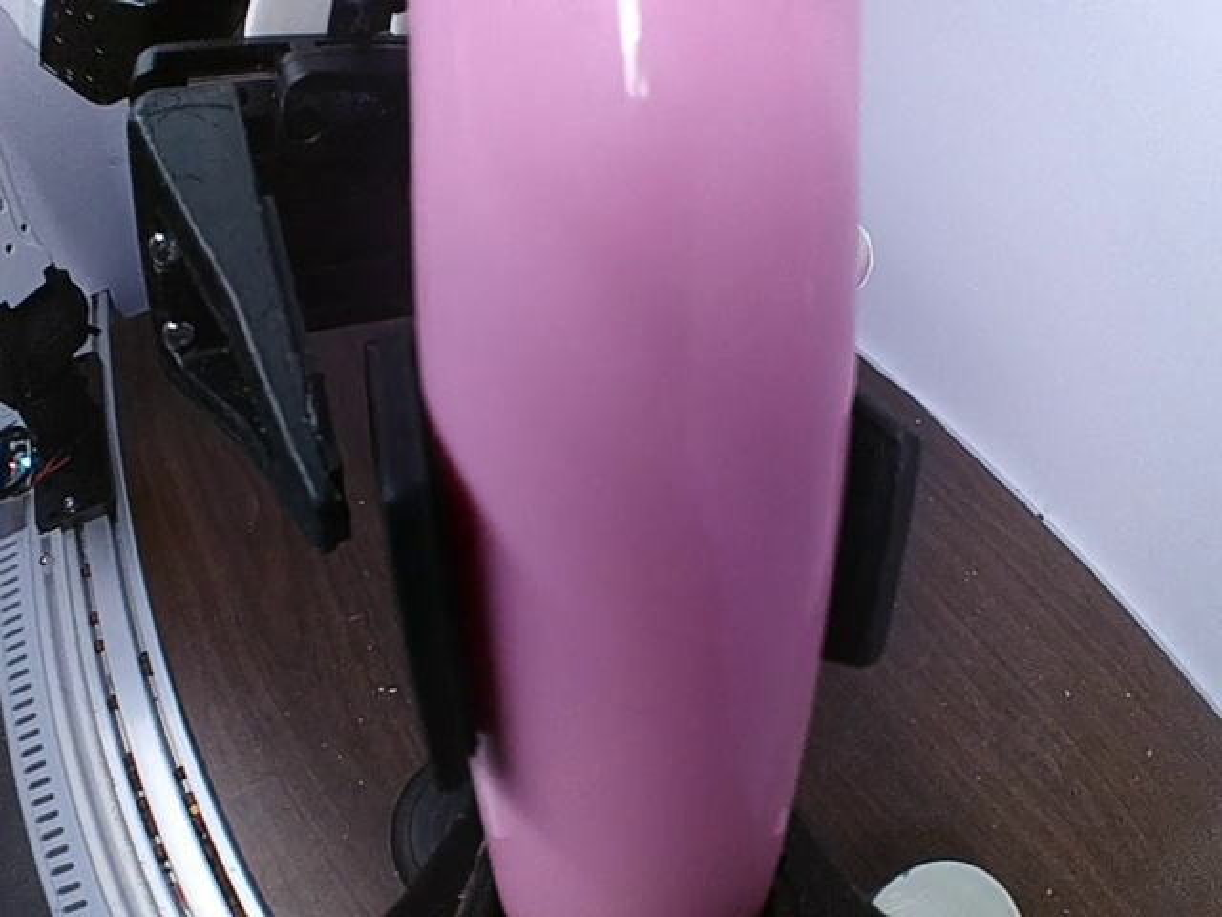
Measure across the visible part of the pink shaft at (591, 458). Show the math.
Real size ≈ 3.5 cm
Edges: (449, 458), (842, 458)
Size in the image = 842 - 449 = 393 px
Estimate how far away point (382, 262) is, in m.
0.140
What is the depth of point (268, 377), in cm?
7.8
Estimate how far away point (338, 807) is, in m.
0.291
